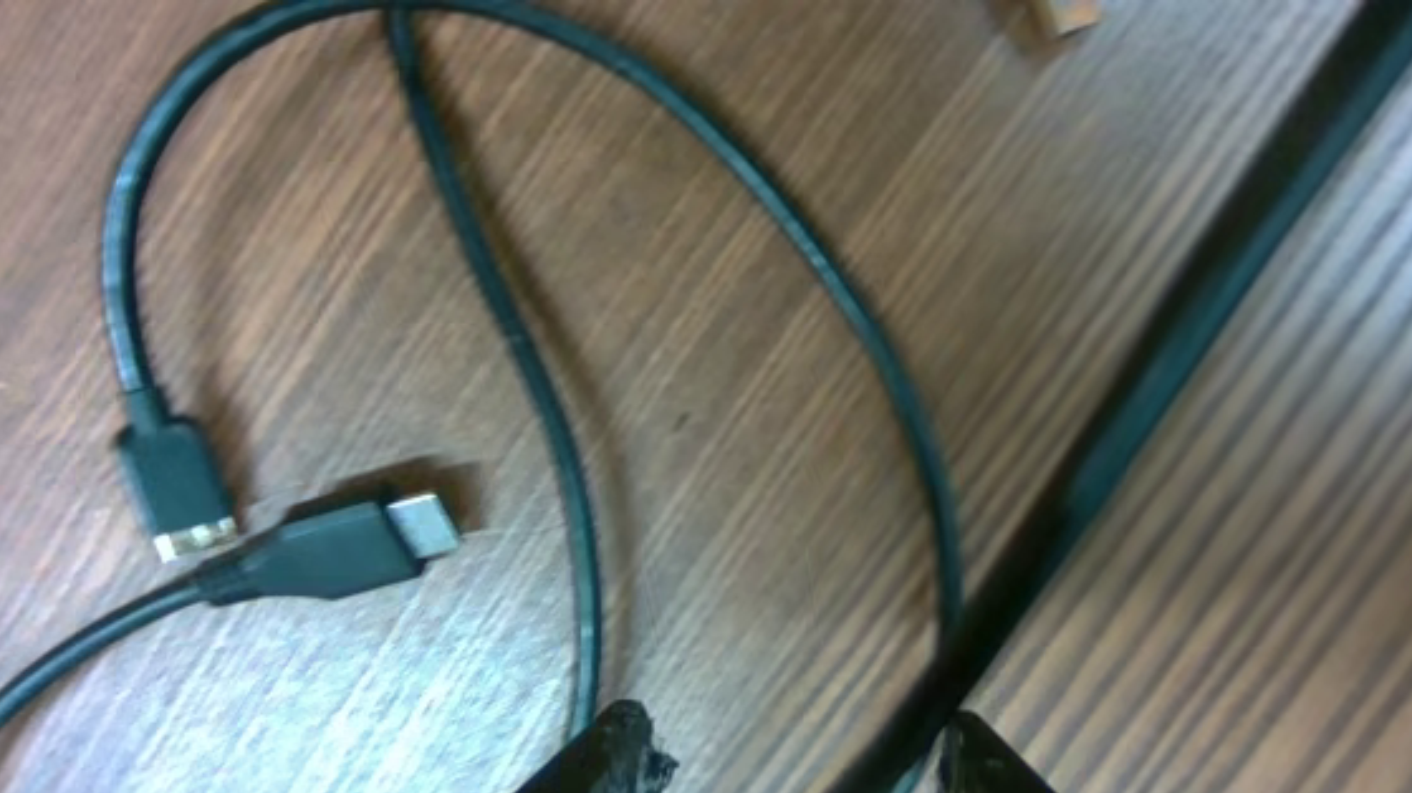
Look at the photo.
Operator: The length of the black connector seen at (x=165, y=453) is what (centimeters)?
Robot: It's 3 centimeters long.
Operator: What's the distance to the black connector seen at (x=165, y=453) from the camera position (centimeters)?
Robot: Estimated at 16 centimeters.
